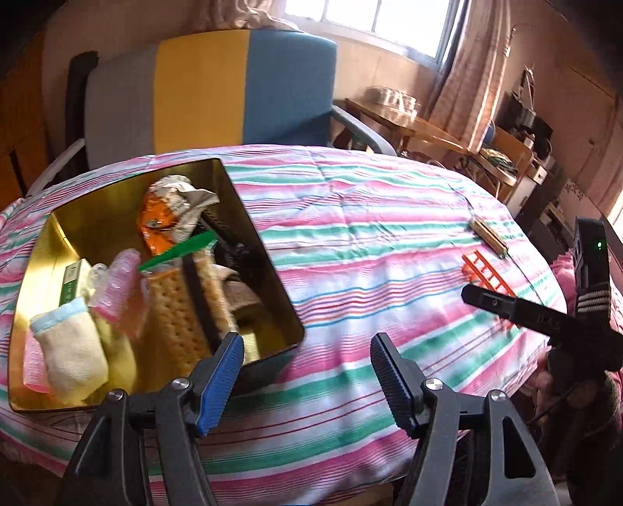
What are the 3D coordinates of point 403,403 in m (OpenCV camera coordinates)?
(0.034, 0.046, 0.070)

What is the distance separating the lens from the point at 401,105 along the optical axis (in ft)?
3.575

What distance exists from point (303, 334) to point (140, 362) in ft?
0.462

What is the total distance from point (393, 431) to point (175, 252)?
0.211 metres

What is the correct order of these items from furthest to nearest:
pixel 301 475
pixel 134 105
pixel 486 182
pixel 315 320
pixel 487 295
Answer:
pixel 486 182 → pixel 134 105 → pixel 315 320 → pixel 487 295 → pixel 301 475

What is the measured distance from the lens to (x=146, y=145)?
2.377ft

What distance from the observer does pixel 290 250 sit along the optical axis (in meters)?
0.264

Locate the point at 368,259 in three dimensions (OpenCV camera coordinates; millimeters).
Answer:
(73, -14, 274)

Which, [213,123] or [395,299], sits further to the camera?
[213,123]

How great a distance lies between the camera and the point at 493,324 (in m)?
0.233

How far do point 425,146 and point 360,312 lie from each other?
1.664 metres

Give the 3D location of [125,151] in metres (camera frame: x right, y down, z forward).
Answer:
(-0.766, -0.508, 0.700)

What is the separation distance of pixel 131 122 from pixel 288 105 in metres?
0.661

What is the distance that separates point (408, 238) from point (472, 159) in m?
1.557

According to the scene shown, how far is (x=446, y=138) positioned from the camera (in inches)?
34.52

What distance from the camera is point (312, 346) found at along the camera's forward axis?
0.192m

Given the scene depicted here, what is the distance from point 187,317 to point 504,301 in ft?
0.716

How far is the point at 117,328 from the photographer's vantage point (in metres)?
0.161

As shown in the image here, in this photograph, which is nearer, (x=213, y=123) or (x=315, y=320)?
(x=315, y=320)

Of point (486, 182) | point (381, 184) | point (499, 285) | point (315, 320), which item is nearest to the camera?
point (315, 320)

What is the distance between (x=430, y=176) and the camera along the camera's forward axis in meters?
0.503

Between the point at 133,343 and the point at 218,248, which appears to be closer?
the point at 133,343

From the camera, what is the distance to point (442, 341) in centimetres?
21.0
